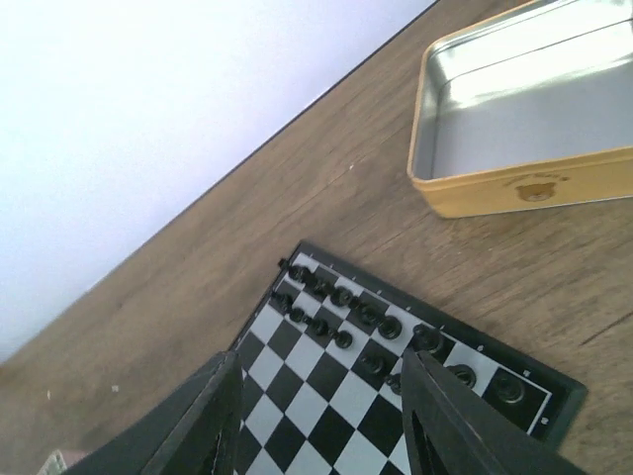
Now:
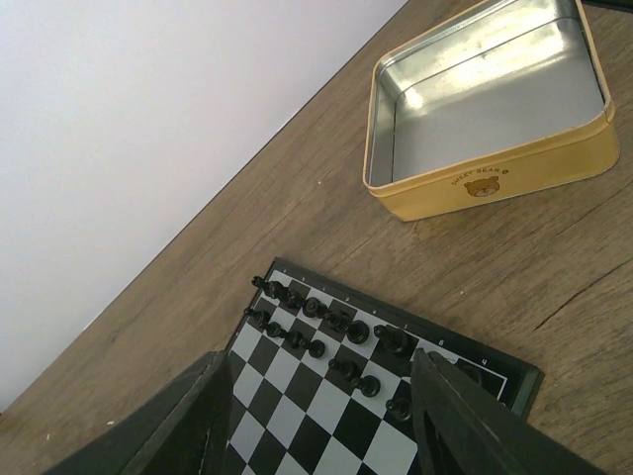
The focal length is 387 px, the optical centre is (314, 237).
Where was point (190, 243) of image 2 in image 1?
[206, 215]
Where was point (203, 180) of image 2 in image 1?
[224, 150]
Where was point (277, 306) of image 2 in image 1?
[301, 290]
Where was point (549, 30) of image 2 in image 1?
[621, 29]
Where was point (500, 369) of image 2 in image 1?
[544, 383]
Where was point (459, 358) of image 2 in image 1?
[499, 367]
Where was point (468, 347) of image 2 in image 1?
[508, 356]
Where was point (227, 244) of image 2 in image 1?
[247, 220]
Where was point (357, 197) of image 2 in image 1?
[392, 186]
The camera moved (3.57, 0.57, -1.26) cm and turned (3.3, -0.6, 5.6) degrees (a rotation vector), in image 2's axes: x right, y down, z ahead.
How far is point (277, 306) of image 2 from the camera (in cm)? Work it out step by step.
Same point in image 1: (301, 290)
Lens distortion: small
Corrected for the turn = (301, 290) rotated by (-3.3, 0.6, -5.6) degrees = (311, 314)
Parallax in x = 311 - 277 = 34 px
Pixels from centre = 311 - 314 = -3 px
Depth = (focal length * move right - pixels from centre * move ahead) / parallax = (387 * 3.57 - (-3) * (-1.26)) / 34 = (1381.59 - 3.78) / 34 = 1377.81 / 34 = 40.5 cm
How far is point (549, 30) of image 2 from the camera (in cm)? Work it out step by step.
Same point in image 1: (621, 29)
Lens distortion: small
Corrected for the turn = (621, 29) rotated by (-3.3, 0.6, -5.6) degrees = (598, 27)
Parallax in x = 598 - 549 = 49 px
Pixels from centre = 598 - 314 = 284 px
Depth = (focal length * move right - pixels from centre * move ahead) / parallax = (387 * 3.57 - 284 * (-1.26)) / 49 = (1381.59 - (-357.84)) / 49 = 1739.43 / 49 = 35.5 cm
